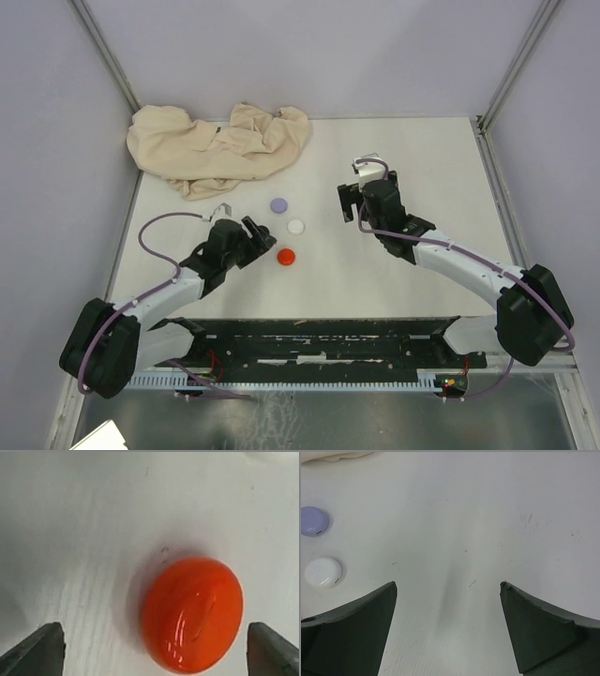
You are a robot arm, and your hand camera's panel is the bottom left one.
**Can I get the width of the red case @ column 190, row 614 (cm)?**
around 4.8 centimetres

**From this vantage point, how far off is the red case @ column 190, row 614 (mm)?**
around 176 millimetres

